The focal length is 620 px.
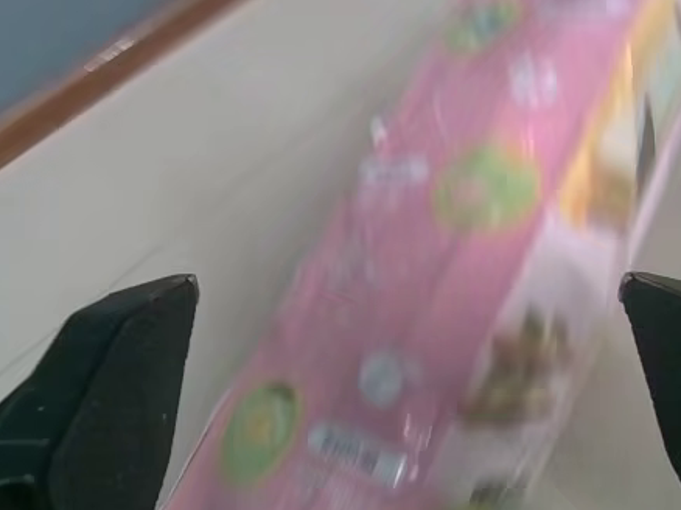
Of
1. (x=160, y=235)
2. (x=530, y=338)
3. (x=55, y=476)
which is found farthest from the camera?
(x=160, y=235)

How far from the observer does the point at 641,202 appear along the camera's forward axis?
0.15 m

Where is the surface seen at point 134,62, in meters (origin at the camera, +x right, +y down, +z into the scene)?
(-0.099, -0.093, 0.298)

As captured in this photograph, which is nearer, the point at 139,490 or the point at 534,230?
the point at 139,490

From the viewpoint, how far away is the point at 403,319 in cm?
13.0

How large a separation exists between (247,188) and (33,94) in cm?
14.9

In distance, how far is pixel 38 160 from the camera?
0.986 ft

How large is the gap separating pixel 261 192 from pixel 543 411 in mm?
140

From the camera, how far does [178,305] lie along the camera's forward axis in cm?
9.3

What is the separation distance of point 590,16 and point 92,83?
0.23 m

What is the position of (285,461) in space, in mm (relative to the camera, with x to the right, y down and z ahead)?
(-12, 43, 128)

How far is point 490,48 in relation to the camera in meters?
0.16

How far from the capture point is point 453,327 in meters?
0.12

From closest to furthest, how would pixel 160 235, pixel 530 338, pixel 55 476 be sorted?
pixel 55 476, pixel 530 338, pixel 160 235

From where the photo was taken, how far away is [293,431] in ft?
0.43

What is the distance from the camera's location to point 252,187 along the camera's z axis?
23.3 centimetres

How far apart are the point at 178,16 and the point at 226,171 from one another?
10.1 cm

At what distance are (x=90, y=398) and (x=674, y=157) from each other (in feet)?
0.52

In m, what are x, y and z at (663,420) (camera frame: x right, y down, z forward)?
(0.048, 0.024, 0.088)

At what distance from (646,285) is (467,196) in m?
0.05

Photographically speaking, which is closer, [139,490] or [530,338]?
[139,490]

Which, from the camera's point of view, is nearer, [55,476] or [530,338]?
[55,476]

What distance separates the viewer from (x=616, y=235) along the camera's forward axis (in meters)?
0.14
